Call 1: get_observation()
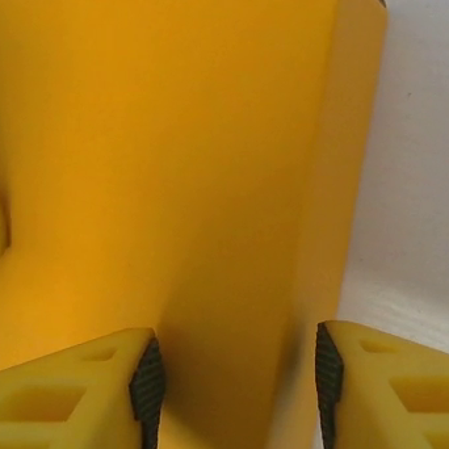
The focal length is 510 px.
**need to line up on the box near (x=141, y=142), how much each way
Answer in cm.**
left 1.8; up 3.5

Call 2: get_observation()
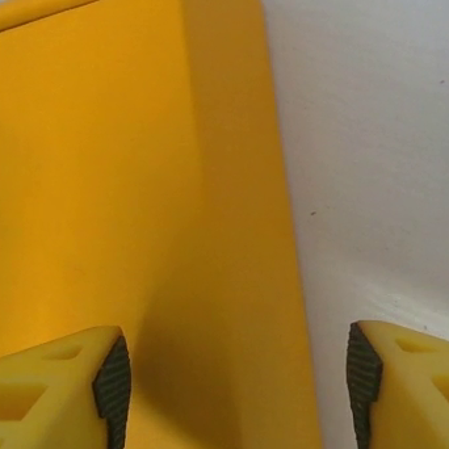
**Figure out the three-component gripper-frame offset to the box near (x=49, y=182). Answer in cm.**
left 4.1; up 2.0; forward 2.7

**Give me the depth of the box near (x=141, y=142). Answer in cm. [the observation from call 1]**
9.2

